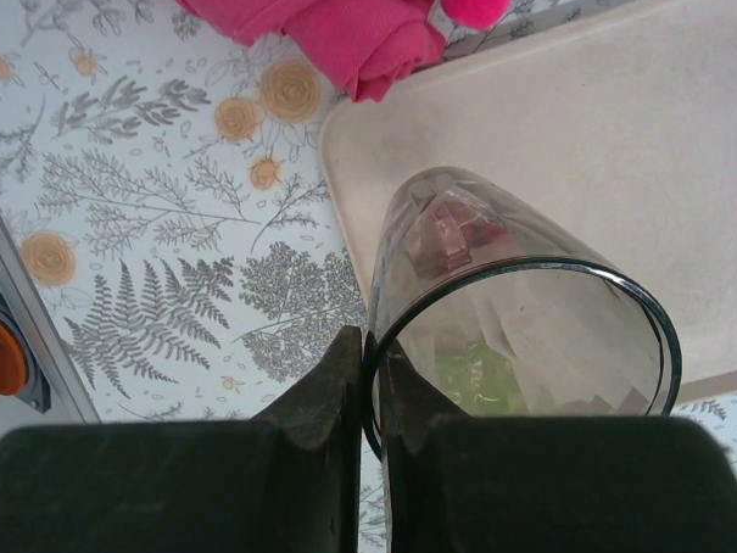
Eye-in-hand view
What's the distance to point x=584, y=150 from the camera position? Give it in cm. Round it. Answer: Looks like 31 centimeters.
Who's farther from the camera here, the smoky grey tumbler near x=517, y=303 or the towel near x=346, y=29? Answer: the towel
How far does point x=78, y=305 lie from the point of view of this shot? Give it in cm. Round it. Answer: About 35 centimeters.
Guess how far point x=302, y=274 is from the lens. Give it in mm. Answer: Maybe 341 millimeters.
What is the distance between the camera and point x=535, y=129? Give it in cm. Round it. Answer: 31 centimeters or so.
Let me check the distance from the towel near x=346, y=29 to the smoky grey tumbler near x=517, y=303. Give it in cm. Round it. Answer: About 17 centimeters apart.
